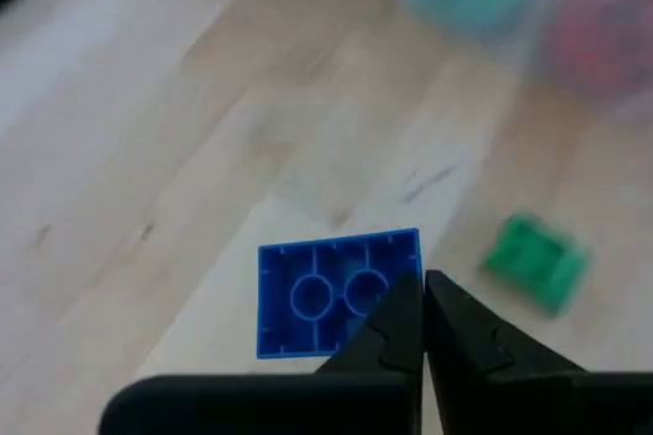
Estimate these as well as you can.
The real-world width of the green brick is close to 4 cm.
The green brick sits 20 cm from the camera.
